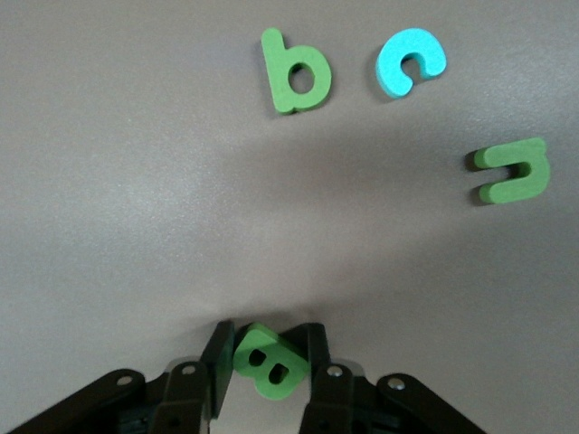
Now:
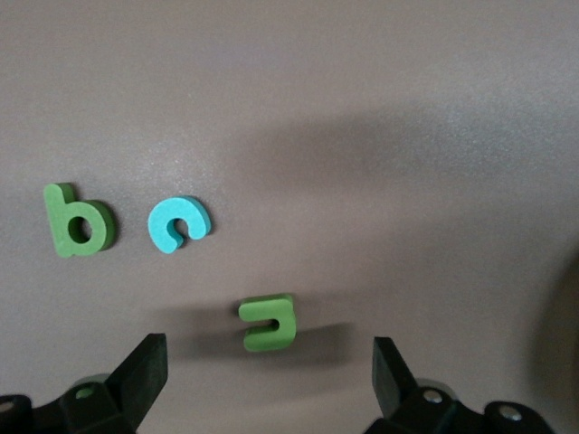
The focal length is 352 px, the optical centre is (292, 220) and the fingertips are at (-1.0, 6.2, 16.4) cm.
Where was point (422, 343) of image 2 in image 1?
out of view
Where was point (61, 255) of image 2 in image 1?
[280, 110]
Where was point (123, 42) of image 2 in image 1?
out of view
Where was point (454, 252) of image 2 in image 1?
out of view
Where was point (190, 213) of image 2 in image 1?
[428, 45]
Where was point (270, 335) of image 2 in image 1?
[519, 182]
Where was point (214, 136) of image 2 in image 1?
out of view
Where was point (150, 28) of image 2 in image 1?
out of view
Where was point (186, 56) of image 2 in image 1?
out of view
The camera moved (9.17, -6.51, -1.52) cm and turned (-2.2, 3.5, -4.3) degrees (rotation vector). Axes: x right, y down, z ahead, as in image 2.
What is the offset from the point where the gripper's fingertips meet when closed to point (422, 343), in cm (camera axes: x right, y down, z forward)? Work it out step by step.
In image 1: out of view, so can't triangulate
Depth ≈ 16.6 cm
Right of the camera = (x − centre x) × depth / focal length = (422 − 292) × 16.6 / 352 = 6.1 cm
Down from the camera = (y − centre y) × depth / focal length = (343 − 220) × 16.6 / 352 = 5.8 cm
From the fingertips = (right, down, depth) − fingertips = (6.1, 5.8, 16.6) − (-1.0, 6.2, 16.4) = (7.1, -0.4, 0.2) cm
Between the fingers? no
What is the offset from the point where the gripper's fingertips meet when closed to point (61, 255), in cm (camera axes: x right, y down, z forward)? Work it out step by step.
In image 1: (280, 110)
Lens distortion: small
Corrected for the turn = (280, 110) rotated by (2.2, -3.5, 4.3) degrees = (267, 93)
Disparity in x = 267 − 61 = 206 px
Pixels from centre = 267 − 292 = -25 px
Depth = (focal length × move right − pixels from centre × move ahead) / disparity = (352 × 9.17 − (-25) × (-1.52)) / 206 = (3227.84 − 38) / 206 = 3189.84 / 206 = 15.5 cm
Right of the camera = (x − centre x) × depth / focal length = (61 − 292) × 15.5 / 352 = -10.2 cm
Down from the camera = (y − centre y) × depth / focal length = (255 − 220) × 15.5 / 352 = 1.5 cm
From the fingertips = (right, down, depth) − fingertips = (-10.2, 1.5, 15.5) − (-1.0, 6.2, 16.4) = (-9.2, -4.7, -0.9) cm
Between the fingers? no
